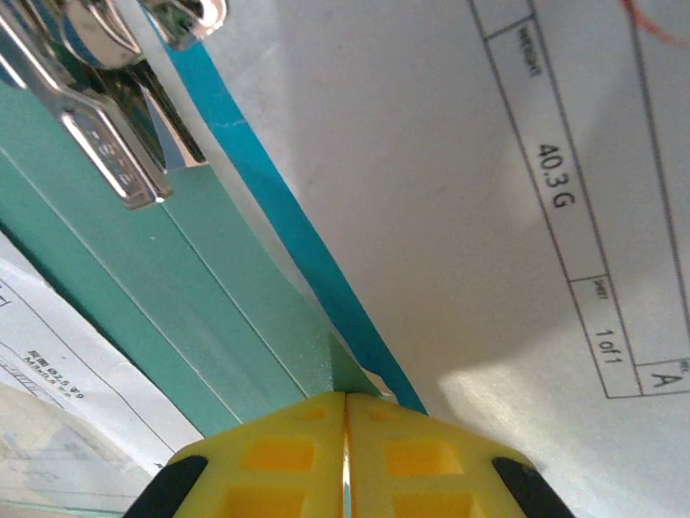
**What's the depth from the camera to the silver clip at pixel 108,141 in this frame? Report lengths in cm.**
5.6 centimeters

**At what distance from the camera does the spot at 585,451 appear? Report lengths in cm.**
7.6 centimeters

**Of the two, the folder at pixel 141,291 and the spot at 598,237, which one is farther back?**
the folder at pixel 141,291

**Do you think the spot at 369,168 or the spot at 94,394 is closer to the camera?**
the spot at 369,168

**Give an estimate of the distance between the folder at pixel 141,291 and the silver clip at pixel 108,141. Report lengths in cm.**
3.7 centimeters

